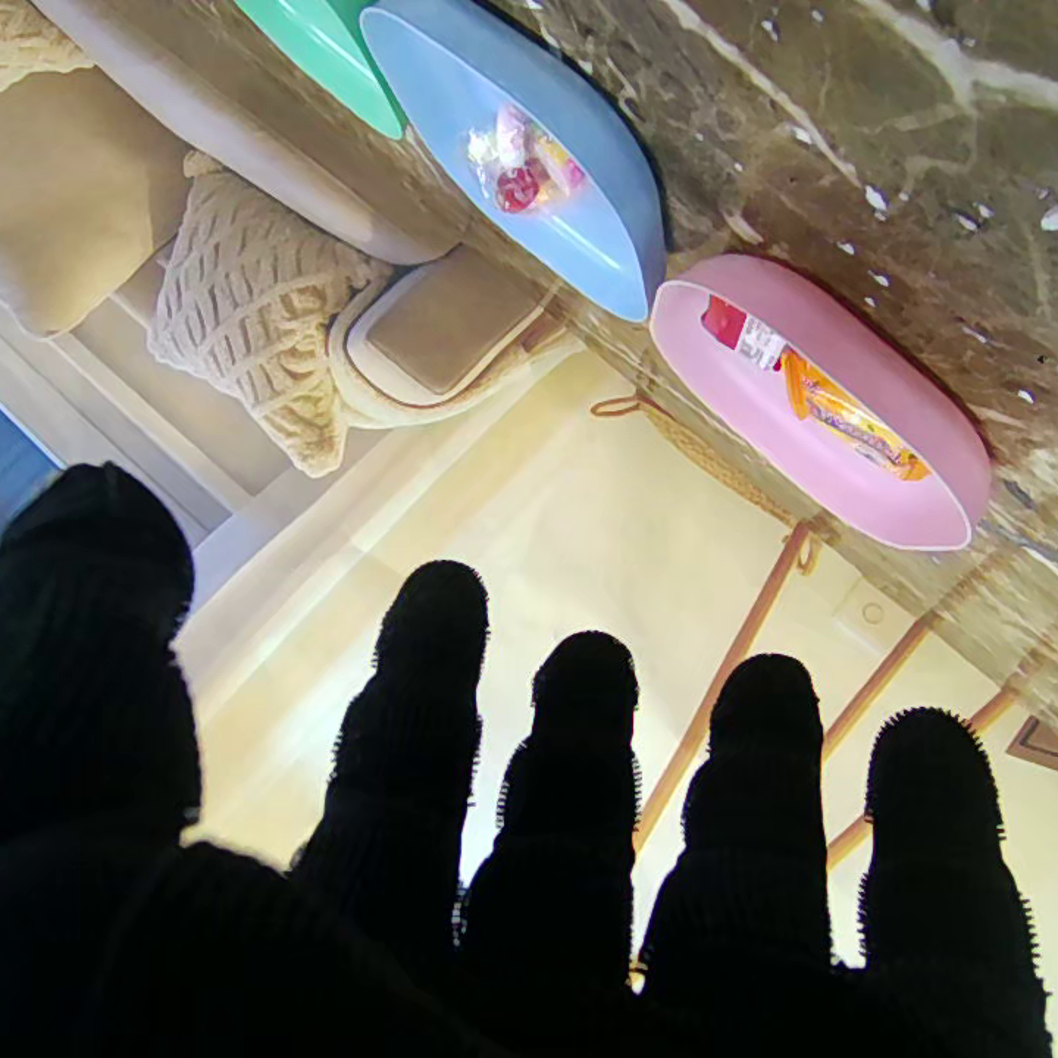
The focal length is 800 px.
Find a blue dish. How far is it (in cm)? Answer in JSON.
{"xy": [462, 68], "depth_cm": 25.5}
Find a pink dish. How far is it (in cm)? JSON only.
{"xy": [920, 516], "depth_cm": 29.1}
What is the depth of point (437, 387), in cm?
59.6
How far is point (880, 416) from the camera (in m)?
0.230
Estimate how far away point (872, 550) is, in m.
0.482
